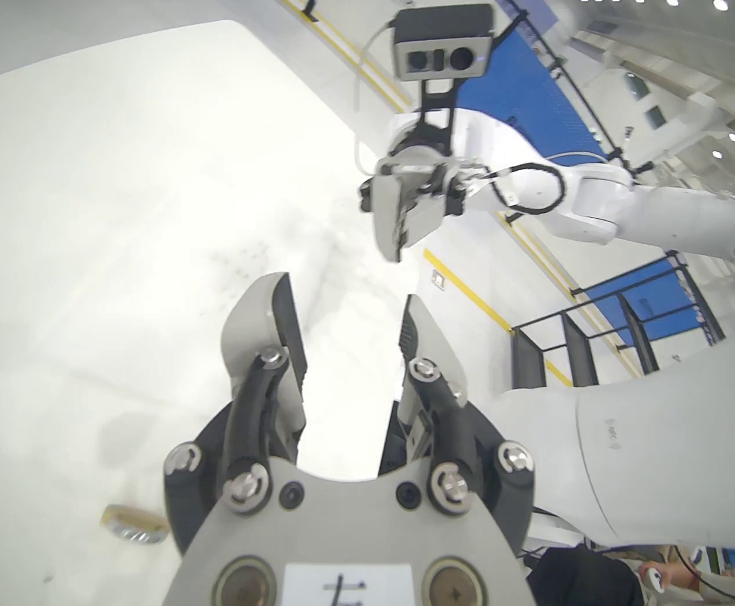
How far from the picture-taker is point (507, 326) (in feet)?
7.844

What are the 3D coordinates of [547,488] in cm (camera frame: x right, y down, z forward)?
(24.8, 25.6, 37.3)

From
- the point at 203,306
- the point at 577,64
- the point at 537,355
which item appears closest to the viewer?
the point at 203,306

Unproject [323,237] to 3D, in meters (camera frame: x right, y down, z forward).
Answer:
(-0.069, -0.103, 0.434)

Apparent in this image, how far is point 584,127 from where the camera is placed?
2503 millimetres

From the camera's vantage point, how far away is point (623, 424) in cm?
34.4

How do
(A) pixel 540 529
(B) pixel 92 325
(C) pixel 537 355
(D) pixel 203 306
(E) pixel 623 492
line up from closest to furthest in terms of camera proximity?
(B) pixel 92 325
(D) pixel 203 306
(E) pixel 623 492
(A) pixel 540 529
(C) pixel 537 355

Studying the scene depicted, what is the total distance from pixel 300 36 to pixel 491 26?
9.563 ft

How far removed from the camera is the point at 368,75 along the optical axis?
107.09 inches

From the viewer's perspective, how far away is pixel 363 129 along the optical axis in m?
2.236

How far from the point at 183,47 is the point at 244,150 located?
20.5 cm

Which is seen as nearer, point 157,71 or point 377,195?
point 377,195

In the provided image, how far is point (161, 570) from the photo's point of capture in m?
0.188

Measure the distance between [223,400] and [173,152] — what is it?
0.991 ft

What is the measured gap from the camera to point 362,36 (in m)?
2.527

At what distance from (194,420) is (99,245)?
0.185m

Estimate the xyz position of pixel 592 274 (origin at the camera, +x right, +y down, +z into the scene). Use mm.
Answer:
(3092, -387, 3805)

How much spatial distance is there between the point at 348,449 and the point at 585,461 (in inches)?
12.21

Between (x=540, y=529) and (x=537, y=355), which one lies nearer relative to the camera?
(x=540, y=529)

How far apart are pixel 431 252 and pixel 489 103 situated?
1.792 m

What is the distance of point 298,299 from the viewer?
0.358 meters

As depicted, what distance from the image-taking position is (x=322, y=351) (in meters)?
0.358

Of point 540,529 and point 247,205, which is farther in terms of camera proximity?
point 540,529
